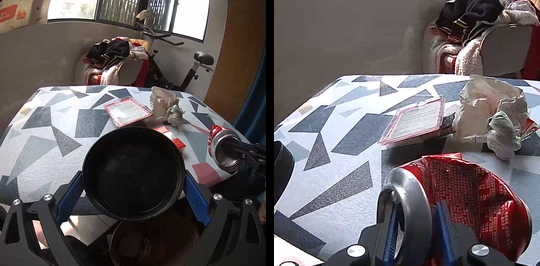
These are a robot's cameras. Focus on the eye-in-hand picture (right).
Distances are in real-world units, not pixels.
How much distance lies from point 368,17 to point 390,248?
1336mm

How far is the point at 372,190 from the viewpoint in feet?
0.994

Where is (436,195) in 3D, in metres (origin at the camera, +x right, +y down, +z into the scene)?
(0.017, 0.036, 0.125)

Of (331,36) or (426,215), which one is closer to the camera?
(426,215)

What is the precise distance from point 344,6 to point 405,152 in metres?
1.129

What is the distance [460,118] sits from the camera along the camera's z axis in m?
0.352

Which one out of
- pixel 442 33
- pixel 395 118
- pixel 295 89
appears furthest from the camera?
pixel 295 89

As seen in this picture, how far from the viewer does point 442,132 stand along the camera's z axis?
35.5 cm

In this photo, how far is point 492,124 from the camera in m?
0.299

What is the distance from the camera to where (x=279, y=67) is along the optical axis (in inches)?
47.00

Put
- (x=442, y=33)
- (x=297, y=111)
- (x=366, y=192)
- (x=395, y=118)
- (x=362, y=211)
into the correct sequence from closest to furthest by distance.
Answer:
(x=362, y=211) < (x=366, y=192) < (x=395, y=118) < (x=297, y=111) < (x=442, y=33)

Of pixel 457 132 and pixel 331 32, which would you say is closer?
pixel 457 132

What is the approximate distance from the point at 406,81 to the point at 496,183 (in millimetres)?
555

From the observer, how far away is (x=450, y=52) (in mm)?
1052

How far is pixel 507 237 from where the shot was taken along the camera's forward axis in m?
0.123

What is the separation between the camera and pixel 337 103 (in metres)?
0.599

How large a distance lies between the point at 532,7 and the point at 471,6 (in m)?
0.292

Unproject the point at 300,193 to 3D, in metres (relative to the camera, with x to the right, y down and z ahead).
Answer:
(-0.171, 0.092, 0.320)

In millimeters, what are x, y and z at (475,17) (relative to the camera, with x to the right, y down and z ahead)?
(284, -502, 840)

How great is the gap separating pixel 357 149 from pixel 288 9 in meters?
1.163

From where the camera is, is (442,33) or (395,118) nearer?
(395,118)

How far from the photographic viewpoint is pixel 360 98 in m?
0.603

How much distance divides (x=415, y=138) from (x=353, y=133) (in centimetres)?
16.4
